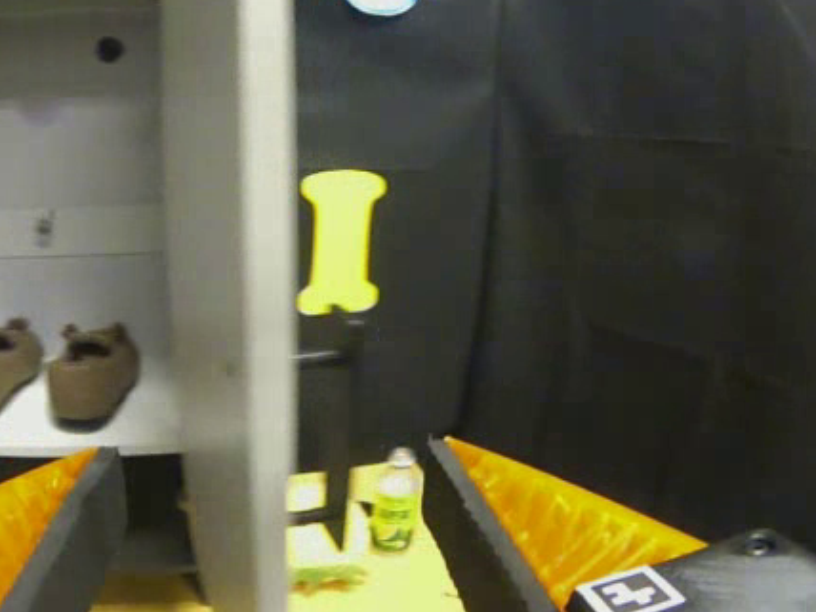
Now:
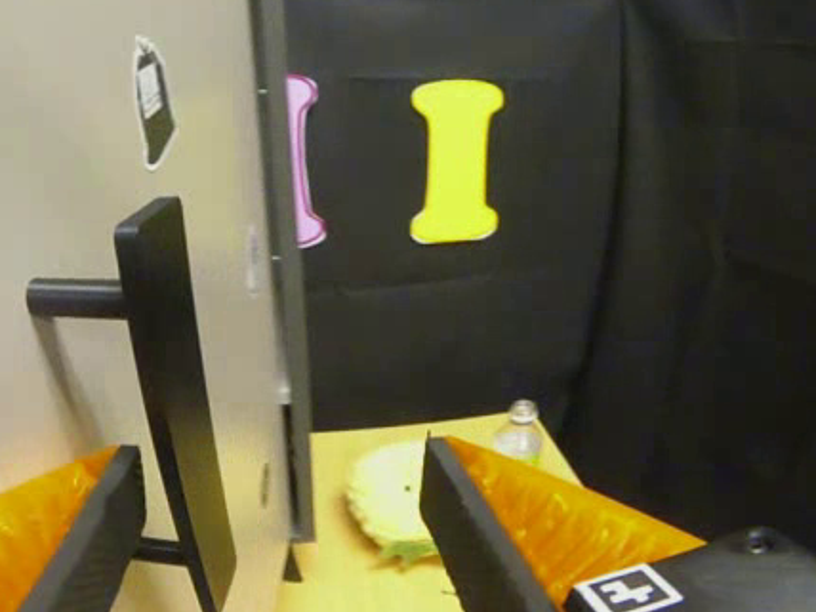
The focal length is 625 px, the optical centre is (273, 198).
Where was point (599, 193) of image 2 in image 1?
[469, 268]
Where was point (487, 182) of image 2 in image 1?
[368, 260]
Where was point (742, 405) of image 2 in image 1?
[608, 453]
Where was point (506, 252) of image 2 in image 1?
[385, 323]
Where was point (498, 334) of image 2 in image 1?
[378, 395]
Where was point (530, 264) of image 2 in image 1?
[408, 333]
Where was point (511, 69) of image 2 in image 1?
[394, 160]
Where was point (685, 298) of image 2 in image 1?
[549, 361]
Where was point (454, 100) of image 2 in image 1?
[340, 188]
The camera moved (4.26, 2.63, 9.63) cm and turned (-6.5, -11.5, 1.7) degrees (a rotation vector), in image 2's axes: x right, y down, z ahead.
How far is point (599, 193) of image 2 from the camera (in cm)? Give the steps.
In image 1: (469, 268)
Lens distortion: too large to triangulate
Depth ~ 104.7 cm
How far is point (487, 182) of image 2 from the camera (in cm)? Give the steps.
In image 1: (368, 260)
Lens distortion: too large to triangulate
Depth ~ 101.9 cm
